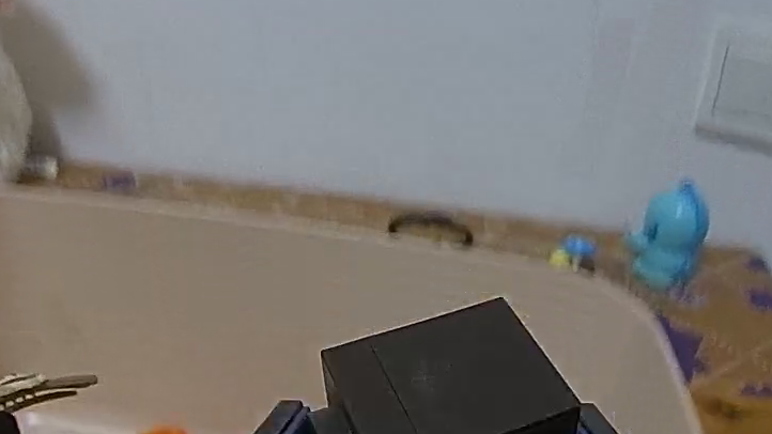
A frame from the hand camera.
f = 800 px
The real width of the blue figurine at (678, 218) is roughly two inches.
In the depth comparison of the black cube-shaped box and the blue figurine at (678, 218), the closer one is the black cube-shaped box.
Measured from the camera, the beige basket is twelve inches away.
